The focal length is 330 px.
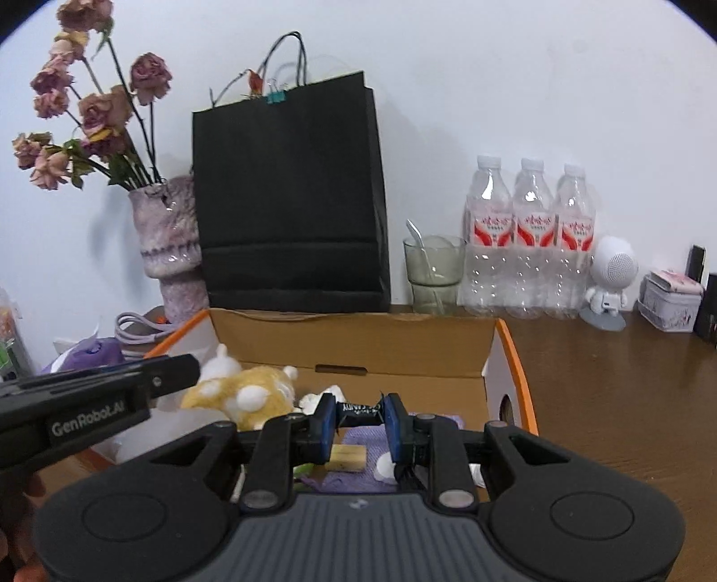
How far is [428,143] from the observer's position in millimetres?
410

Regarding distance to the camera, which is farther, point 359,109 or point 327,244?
point 327,244

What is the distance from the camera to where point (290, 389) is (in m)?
0.26

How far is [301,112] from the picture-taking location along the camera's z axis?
0.33m

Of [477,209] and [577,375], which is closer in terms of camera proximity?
[577,375]

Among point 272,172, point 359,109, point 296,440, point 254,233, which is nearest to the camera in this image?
point 296,440

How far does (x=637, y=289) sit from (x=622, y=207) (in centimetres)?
15.0

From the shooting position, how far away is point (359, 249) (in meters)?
0.38

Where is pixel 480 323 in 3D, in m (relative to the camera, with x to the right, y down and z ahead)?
(0.114, 0.001, 0.302)

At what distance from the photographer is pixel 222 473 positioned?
71mm

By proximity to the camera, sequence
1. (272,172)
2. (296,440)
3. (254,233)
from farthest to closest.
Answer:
1. (254,233)
2. (272,172)
3. (296,440)

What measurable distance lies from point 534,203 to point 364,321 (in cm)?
27.6

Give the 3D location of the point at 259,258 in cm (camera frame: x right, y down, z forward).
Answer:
(-13.1, -8.3, 41.8)

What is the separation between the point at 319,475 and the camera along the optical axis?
234mm

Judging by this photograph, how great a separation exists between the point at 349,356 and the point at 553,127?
1.387ft

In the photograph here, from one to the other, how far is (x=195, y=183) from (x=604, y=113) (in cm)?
60.0

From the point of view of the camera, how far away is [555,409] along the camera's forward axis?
275 millimetres

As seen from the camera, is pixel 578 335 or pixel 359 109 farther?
pixel 578 335

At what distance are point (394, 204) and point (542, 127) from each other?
254 millimetres

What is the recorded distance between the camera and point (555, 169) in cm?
38.1

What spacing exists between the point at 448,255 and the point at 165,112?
0.56 m

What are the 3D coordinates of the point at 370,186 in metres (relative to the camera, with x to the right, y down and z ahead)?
(0.012, -0.148, 0.341)

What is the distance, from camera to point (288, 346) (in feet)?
1.20
